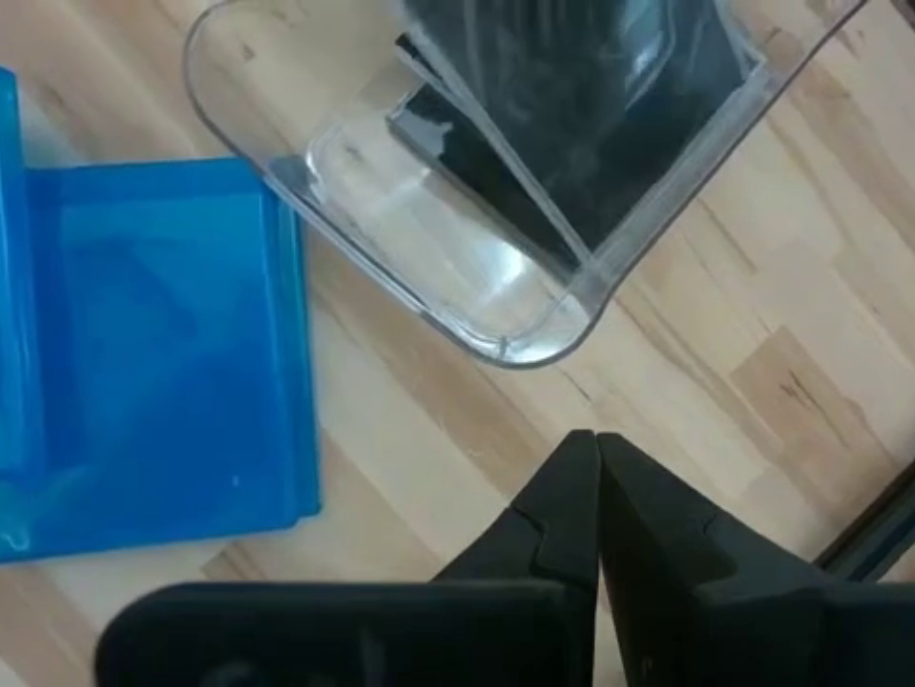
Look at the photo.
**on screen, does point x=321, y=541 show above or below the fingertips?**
In the camera image, point x=321, y=541 is below the fingertips.

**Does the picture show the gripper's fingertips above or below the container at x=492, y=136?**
In the picture, the gripper's fingertips are below the container at x=492, y=136.

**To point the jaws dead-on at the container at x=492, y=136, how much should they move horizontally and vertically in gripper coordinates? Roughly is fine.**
Move the gripper 3 cm left and 5 cm up.

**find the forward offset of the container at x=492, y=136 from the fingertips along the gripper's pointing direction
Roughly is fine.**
It's 23 cm.

